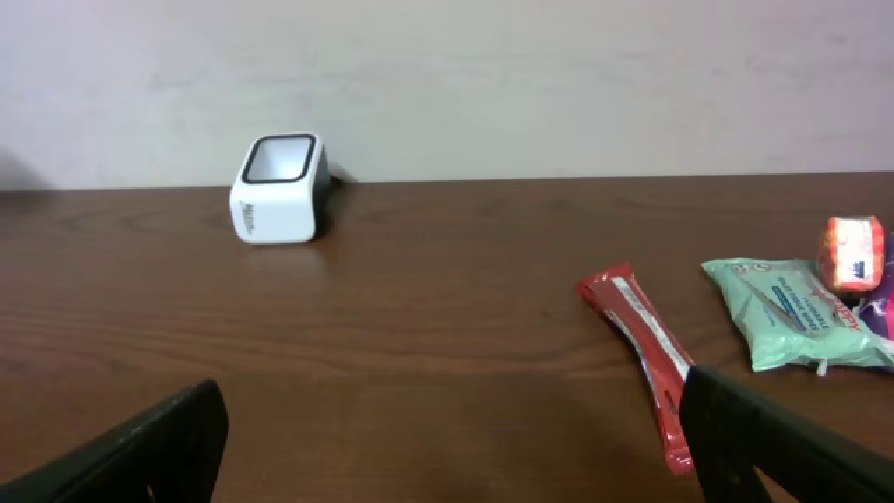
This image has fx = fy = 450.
**From the tips of the fingers, how far is it to the green packet at pixel (802, 329) (m)?**
Approximately 0.334 m

**Given the gripper's current pointing direction, how far ahead of the fingertips is the small orange pack at pixel (852, 238) (m)?**
Approximately 0.236 m

**Report fingertip-to-red snack bar at pixel (609, 288) range. Give it in m.**
Approximately 0.314 m

**Is the small orange pack at pixel (852, 238) left or right of the gripper, and by how much (m)?**
Right 0.301 m

